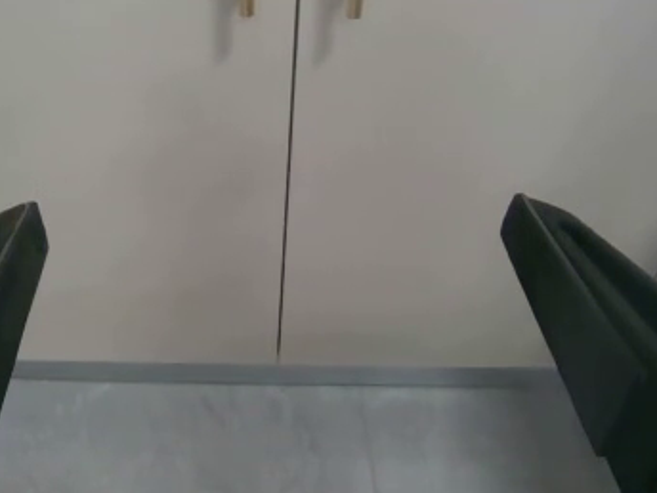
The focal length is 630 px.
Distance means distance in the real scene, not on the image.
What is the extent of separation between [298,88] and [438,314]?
338 mm

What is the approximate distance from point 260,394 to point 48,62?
0.548 metres

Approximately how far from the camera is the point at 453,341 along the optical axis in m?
0.783

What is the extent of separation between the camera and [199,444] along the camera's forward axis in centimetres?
81.3

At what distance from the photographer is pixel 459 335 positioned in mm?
776

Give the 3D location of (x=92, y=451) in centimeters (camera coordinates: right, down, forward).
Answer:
(-31.4, 27.5, 78.3)

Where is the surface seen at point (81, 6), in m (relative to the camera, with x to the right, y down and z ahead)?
(-0.197, -0.192, 0.469)

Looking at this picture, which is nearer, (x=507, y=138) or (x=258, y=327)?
(x=507, y=138)

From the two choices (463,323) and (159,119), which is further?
(463,323)

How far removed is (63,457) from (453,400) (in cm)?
54.3

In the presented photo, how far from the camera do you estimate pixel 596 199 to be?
0.652 metres

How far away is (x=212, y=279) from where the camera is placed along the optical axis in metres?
0.683

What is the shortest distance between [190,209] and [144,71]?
0.500 ft

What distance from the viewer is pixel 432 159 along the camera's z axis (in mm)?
603

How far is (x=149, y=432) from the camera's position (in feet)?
2.672

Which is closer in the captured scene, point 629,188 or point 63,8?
point 63,8

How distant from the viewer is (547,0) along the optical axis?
0.512m

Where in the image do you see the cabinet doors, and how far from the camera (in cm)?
(289, 107), 55.0 cm
